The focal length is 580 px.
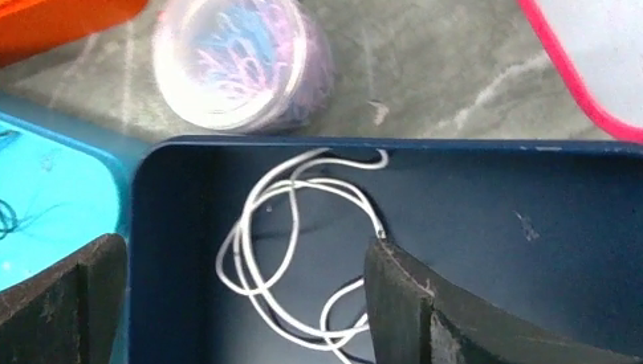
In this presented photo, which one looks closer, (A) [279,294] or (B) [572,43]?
(B) [572,43]

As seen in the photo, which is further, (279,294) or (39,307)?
(279,294)

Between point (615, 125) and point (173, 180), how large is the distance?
0.530 feet

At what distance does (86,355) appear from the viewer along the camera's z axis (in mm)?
112

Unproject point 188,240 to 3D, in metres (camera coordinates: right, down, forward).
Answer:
(-0.060, 0.026, 0.255)

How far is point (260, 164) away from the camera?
0.840 feet

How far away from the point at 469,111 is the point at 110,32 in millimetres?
179

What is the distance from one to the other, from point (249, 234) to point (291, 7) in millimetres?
108

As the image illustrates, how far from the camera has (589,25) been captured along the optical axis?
178mm

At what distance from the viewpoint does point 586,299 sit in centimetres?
21.8

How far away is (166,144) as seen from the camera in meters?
0.208

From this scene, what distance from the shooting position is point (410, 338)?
0.339 feet

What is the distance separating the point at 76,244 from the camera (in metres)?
0.293

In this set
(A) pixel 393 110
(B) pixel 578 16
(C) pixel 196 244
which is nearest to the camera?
(B) pixel 578 16

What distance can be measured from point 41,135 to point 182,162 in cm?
5.9

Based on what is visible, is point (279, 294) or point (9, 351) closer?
point (9, 351)

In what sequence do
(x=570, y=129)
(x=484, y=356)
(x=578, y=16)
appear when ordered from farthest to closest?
(x=570, y=129)
(x=578, y=16)
(x=484, y=356)

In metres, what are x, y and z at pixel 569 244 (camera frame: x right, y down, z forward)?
(0.090, 0.023, 0.220)

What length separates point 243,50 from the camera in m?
0.210

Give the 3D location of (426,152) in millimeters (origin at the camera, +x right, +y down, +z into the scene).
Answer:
(41, -12, 235)

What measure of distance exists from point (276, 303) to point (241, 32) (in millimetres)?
119

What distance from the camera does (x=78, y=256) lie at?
11.8 centimetres

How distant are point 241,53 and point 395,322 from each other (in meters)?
0.129
